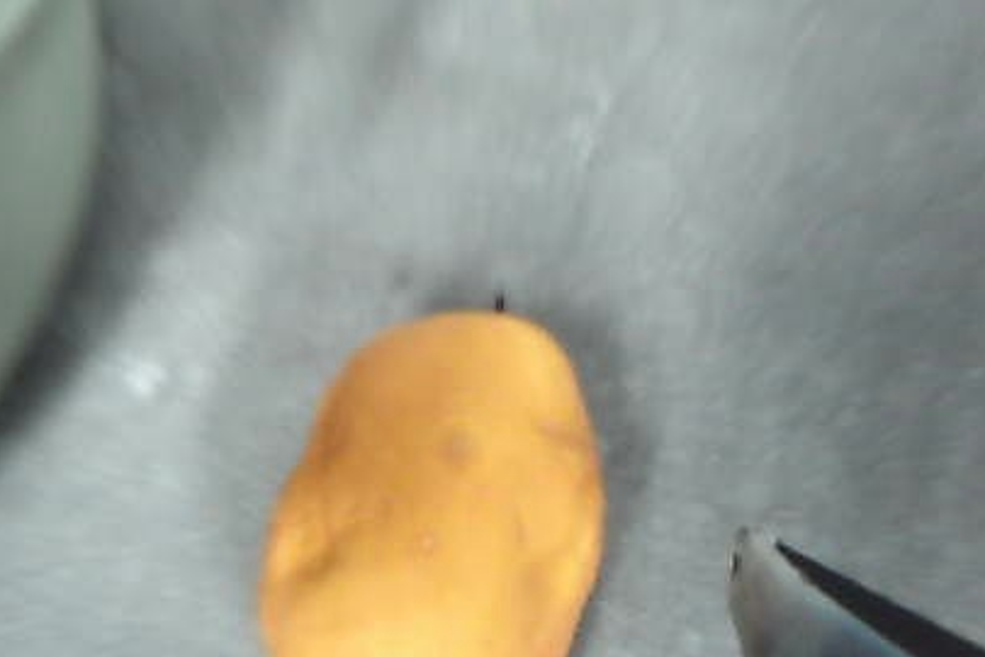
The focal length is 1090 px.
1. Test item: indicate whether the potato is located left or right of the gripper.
Right
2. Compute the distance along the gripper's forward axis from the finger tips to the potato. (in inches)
2 inches
